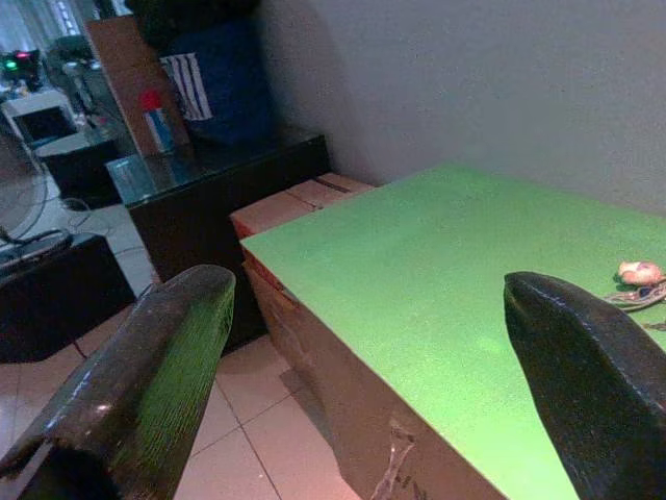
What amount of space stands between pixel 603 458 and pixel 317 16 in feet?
3.36

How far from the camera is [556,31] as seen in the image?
1.823 feet

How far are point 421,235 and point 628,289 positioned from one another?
9.86 inches

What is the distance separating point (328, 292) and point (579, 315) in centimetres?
43.6

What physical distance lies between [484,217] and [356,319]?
28.0cm

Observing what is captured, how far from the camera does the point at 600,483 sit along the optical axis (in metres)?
0.07

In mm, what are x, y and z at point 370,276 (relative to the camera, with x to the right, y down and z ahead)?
(42, 28, 523)

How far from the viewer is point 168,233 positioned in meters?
0.93

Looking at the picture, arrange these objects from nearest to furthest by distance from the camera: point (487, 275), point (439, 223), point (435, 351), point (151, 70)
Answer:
point (435, 351) → point (487, 275) → point (439, 223) → point (151, 70)

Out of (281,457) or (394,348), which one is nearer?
(394,348)

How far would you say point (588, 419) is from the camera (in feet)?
0.23

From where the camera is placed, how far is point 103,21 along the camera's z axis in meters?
1.02

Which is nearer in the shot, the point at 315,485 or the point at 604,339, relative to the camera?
the point at 604,339

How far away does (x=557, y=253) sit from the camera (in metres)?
0.51

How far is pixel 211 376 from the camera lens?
9.1 cm

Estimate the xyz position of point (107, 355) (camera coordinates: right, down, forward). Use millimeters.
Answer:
(-35, 15, 63)

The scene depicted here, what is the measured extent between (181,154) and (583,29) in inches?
37.51

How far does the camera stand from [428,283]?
49.5cm

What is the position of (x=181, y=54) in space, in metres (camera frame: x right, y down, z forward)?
(-0.397, -0.508, 1.054)

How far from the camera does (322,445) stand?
89.6 centimetres

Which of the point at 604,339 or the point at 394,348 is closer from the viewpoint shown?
the point at 604,339

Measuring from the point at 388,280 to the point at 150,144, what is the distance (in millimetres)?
962

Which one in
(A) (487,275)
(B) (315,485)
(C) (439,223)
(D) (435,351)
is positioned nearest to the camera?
(D) (435,351)
